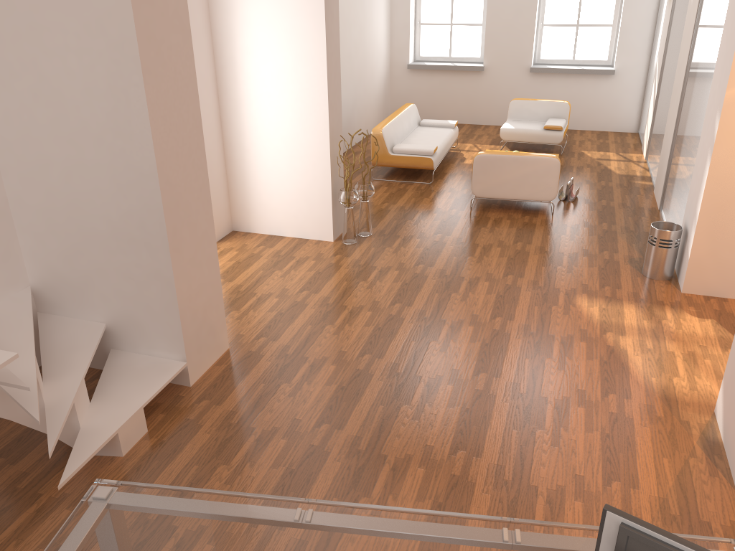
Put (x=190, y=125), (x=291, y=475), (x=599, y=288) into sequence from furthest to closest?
(x=599, y=288) > (x=190, y=125) > (x=291, y=475)

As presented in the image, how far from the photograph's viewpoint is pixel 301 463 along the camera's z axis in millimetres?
3440

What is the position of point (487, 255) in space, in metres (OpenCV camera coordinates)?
(1.12, -0.19, 5.99)

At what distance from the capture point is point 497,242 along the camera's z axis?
20.6ft

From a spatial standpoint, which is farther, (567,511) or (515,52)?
(515,52)

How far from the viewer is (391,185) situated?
26.4ft

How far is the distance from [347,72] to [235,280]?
4929 mm

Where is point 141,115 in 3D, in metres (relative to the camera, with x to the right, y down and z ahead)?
(-1.20, -0.85, 3.38)

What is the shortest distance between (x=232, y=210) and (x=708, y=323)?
4450 millimetres

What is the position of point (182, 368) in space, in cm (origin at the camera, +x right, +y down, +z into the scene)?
(-116, 58, 398)

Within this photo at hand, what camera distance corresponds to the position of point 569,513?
10.2 feet

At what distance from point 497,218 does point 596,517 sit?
4.24m

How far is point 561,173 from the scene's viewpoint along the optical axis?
27.6 feet

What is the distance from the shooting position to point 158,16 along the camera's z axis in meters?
3.35

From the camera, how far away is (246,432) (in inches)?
145

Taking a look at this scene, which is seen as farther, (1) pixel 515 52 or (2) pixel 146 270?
(1) pixel 515 52

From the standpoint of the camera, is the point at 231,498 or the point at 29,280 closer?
the point at 231,498

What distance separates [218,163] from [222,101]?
0.59m

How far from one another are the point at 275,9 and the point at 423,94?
6179mm

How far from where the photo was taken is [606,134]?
1049cm

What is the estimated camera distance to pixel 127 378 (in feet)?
12.7

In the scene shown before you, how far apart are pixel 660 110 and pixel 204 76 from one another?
18.8 feet

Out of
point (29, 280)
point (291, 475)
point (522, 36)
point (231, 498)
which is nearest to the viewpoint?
point (231, 498)
